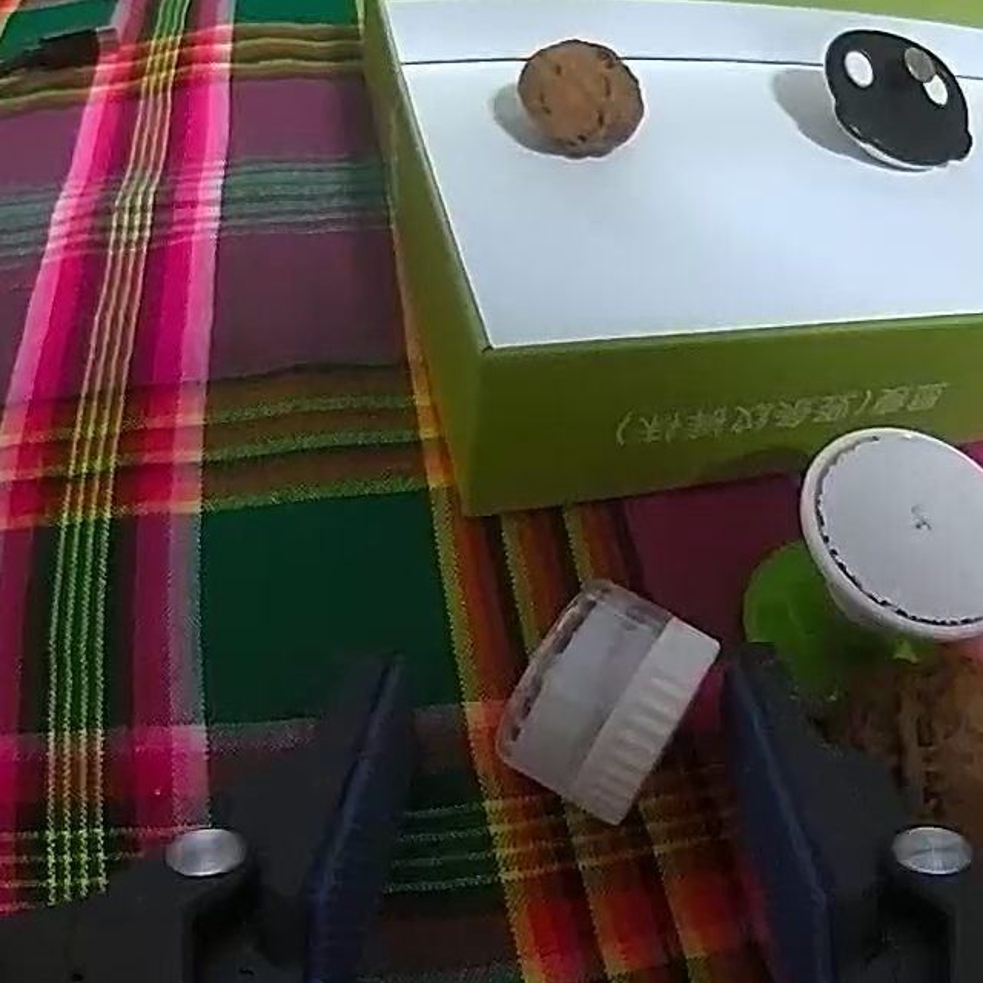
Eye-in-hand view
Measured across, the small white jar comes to 0.7 inches.
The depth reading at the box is 8.1 inches.
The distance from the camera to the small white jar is 4.1 inches.
